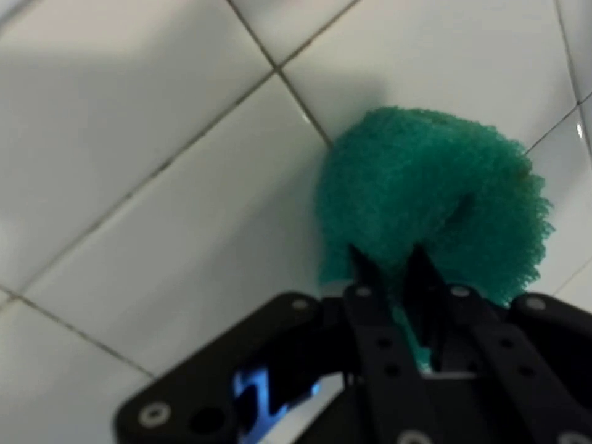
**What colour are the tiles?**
The tiles are white.

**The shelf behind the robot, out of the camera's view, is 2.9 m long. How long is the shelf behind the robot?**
The shelf behind the robot is 2.9 m long.

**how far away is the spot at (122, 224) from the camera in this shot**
6.0 inches.

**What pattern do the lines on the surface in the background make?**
The dark lines form a grid between the tiles.

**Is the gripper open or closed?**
The gripper is mostly closed, with its jaws pinching the item between them.

